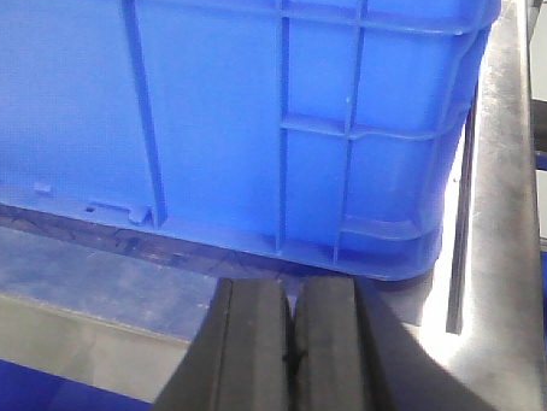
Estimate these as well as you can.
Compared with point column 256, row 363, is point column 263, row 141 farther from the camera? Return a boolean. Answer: true
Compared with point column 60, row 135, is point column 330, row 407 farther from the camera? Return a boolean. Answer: false
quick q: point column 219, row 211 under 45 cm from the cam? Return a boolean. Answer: true
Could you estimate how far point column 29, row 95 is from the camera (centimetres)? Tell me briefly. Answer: 29.8 cm or so.
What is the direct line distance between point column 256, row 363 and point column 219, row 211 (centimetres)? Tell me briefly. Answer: Close to 22.5 cm.
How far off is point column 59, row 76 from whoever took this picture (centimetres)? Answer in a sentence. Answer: That's 28.4 cm.
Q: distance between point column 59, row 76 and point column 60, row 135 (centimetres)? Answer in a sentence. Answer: I get 3.6 cm.
